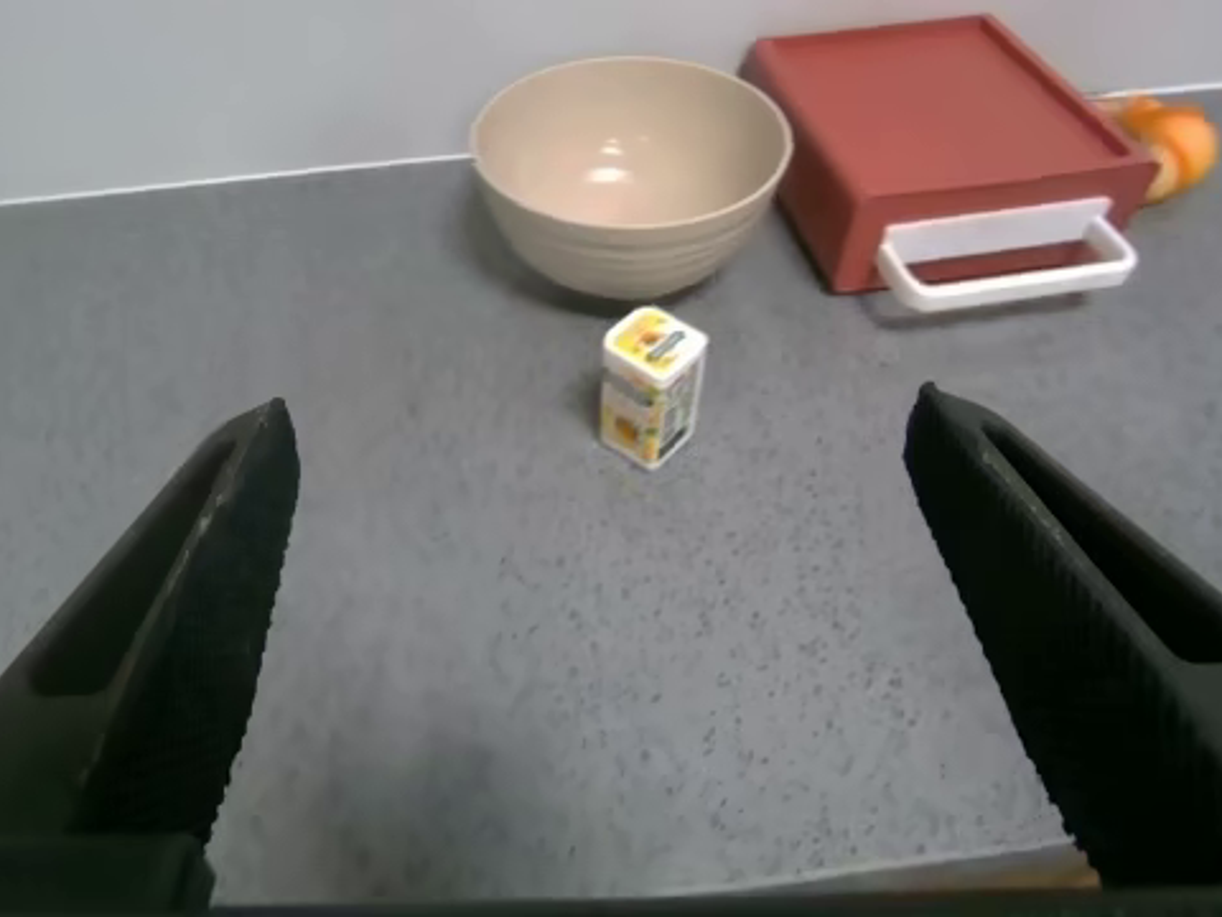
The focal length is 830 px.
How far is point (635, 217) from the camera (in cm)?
59.2
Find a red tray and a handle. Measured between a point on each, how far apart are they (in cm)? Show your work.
Red tray: pixel (945, 128), depth ≈ 54.5 cm
Handle: pixel (950, 238), depth ≈ 51.8 cm
Difference in the image plane ≈ 8.1 cm
Depth difference = 54.5 - 51.8 = 2.7 cm
Distance = √(difference in the image plane² + depth difference²) = √(8.1² + 2.7²) = 8.5 cm
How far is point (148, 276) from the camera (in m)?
0.596
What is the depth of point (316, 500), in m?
0.464
